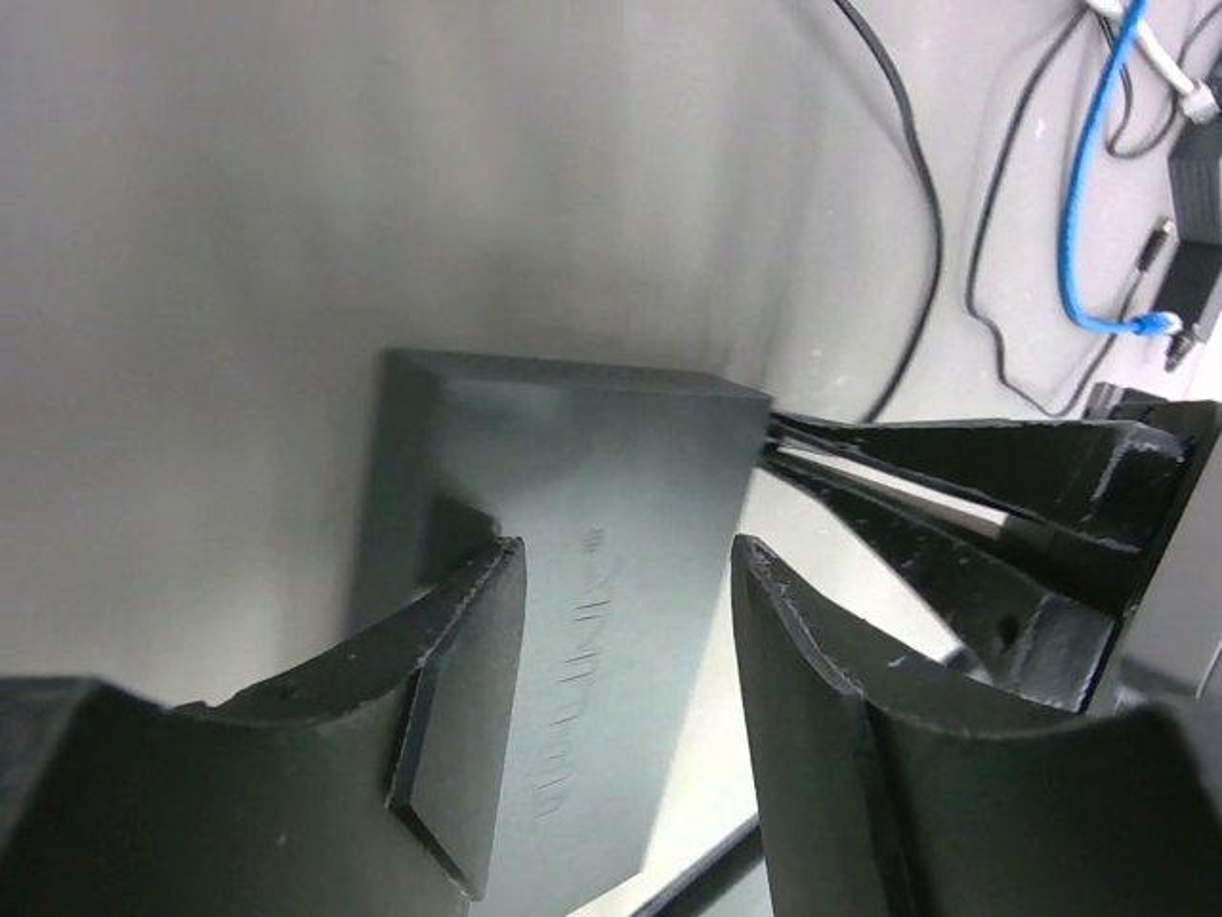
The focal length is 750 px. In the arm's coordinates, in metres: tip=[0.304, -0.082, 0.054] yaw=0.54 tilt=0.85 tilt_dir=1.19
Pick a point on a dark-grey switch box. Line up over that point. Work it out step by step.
Dark-grey switch box: pixel (617, 469)
Spot straight below the gripper: (574, 526)
Gap right in the picture ~ 0.012 m
Gap up in the picture ~ 0.010 m
Picture right, in the arm's axes = (cos(yaw), sin(yaw)) = (cos(0.54), sin(0.54)) = (0.858, 0.514)
Picture up, in the arm's axes = (-sin(yaw), cos(yaw)) = (-0.514, 0.858)
Move = gap right * picture right + gap up * picture up = 0.012 * (0.858, 0.514) + 0.010 * (-0.514, 0.858) = (0.005, 0.015) m
Target = tip + move = (0.304, -0.082) + (0.005, 0.015) = (0.309, -0.067) m
Distance to move = sqrt(0.005**2 + 0.015**2) = 0.016 m
Lined up before the move (within 0.02 m)? 0.016 < 0.02, so yes
